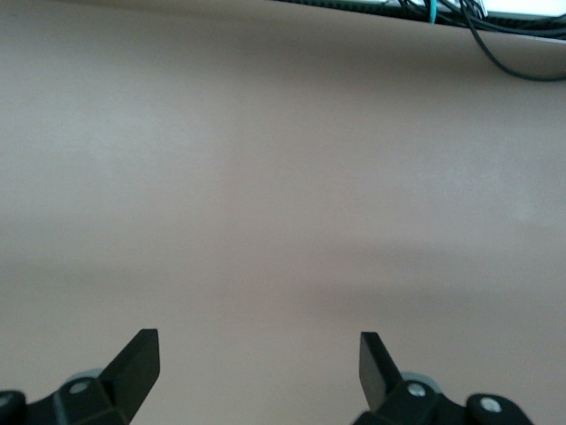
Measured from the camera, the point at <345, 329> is 55.4 centimeters away.
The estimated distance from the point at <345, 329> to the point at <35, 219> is 51.1 centimeters.
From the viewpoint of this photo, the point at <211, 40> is 50.4 centimeters away.
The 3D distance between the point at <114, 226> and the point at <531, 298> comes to 68.4 centimeters.
